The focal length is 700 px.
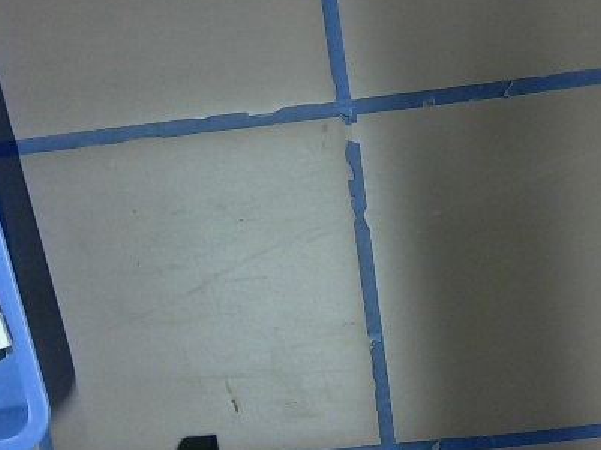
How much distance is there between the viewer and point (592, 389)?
47.9 cm

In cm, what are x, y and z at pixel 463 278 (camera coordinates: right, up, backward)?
(10.9, -3.6, -46.3)

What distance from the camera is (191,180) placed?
0.465m

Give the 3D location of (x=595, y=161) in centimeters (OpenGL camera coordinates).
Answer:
(18.7, 4.0, -42.8)

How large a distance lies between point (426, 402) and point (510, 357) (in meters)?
0.068

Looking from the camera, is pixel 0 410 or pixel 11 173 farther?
pixel 0 410

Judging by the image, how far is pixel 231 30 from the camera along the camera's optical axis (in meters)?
0.431

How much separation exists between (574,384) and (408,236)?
162 mm

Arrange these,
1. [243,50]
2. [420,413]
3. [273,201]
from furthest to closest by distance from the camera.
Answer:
[420,413], [273,201], [243,50]

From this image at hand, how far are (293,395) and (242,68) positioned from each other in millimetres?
230

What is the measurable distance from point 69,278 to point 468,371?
0.281 m

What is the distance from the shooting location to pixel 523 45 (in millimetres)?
411

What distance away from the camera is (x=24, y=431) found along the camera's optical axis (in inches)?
19.45

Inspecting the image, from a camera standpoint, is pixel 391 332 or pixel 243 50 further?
pixel 391 332

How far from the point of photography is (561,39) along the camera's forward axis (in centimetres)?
40.7

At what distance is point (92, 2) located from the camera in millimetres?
437

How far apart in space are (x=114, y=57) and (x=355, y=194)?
17.2cm

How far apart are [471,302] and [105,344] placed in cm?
25.5

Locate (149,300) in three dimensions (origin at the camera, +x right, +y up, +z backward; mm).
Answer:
(-102, -51, -496)

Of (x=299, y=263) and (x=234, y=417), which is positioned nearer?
(x=299, y=263)

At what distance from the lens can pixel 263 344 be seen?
496 mm

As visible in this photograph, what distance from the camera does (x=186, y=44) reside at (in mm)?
438

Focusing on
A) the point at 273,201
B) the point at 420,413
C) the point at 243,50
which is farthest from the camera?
the point at 420,413
